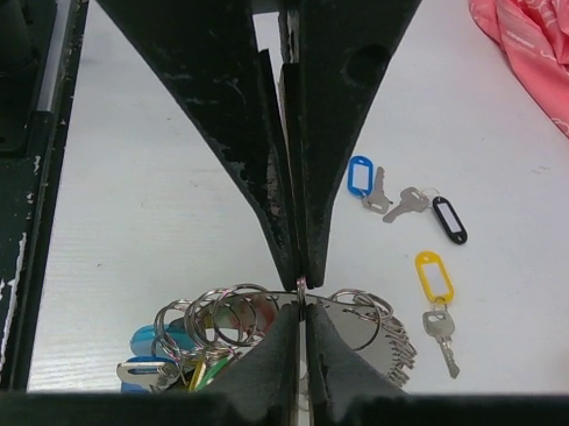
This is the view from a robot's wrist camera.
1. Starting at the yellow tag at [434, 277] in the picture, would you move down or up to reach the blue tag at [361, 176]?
up
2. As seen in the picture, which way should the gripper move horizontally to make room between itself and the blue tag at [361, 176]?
left
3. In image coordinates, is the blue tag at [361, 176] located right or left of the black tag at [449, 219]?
left
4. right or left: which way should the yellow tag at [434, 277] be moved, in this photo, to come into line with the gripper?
left
